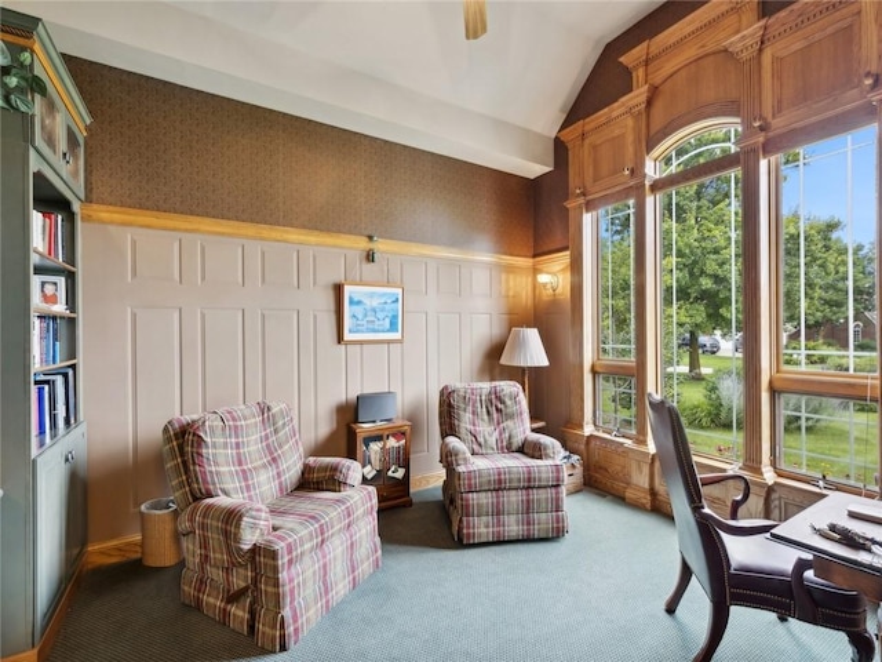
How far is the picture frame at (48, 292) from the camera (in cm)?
235.9
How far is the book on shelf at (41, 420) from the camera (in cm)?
211.9
